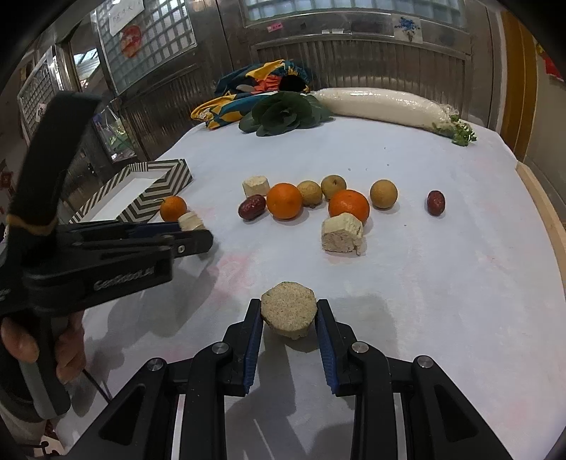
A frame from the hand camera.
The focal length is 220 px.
Q1. Is the orange at (283, 197) narrow enough to grasp if the fingers open to 6 centimeters?
A1. yes

Q2. In terms of the image's left and right, which way does the striped tray at (177, 176) go to reach the orange at (283, 197)?
A2. right

Q3. In the photo, compared with the orange at (283, 197), is the green leafy vegetable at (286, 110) down or up?
A3. up

Q4. Which side of the image would the red date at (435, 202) move toward on its way to the striped tray at (177, 176), the left or the right?
A4. left

